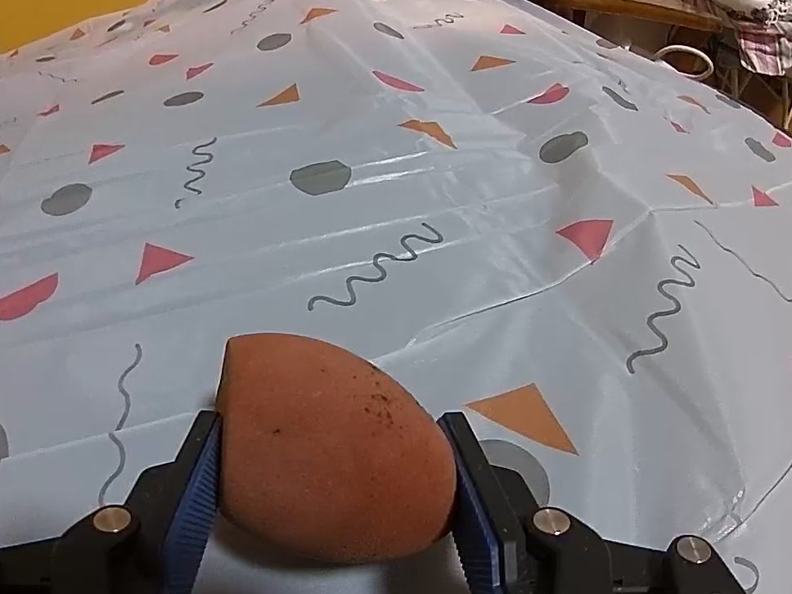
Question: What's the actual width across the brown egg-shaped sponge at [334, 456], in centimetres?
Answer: Around 5 centimetres across.

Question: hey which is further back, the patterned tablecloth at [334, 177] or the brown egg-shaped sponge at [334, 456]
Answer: My answer is the patterned tablecloth.

